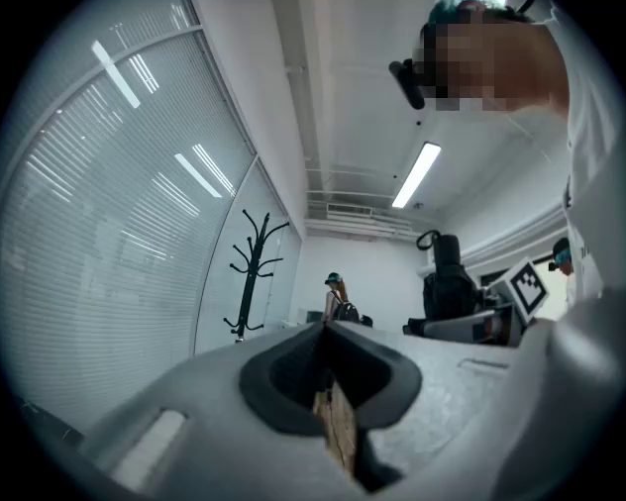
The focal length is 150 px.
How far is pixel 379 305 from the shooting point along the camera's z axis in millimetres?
2842

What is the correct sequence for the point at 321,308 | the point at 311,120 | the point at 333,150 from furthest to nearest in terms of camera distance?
the point at 321,308
the point at 333,150
the point at 311,120

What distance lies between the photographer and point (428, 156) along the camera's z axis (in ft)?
4.13

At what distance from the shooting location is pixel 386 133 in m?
1.68

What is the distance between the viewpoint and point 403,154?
1915 mm

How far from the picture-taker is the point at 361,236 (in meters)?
3.42

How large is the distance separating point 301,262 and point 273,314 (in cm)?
133.6

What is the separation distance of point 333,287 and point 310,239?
1588 mm

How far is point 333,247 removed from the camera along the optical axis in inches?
130.88

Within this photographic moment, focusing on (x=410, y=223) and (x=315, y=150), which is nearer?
(x=315, y=150)

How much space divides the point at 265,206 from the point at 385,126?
1.98 m

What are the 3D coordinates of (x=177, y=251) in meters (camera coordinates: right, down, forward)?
(-0.773, 0.010, 0.688)

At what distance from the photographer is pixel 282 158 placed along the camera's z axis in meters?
1.74

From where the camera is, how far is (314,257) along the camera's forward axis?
321.5 centimetres

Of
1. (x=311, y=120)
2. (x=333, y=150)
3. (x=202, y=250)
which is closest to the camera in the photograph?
(x=202, y=250)

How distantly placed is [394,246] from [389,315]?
1.60 meters

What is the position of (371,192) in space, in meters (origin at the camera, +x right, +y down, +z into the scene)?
(1.238, -1.224, 2.895)

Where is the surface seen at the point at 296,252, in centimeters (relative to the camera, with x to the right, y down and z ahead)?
(-32.3, 4.9, 293.3)

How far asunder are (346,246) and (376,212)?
101.1 centimetres

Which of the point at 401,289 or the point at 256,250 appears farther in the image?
the point at 401,289

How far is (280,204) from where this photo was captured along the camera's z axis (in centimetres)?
198.0

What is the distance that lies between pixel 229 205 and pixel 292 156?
1463 mm

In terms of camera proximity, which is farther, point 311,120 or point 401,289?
point 401,289
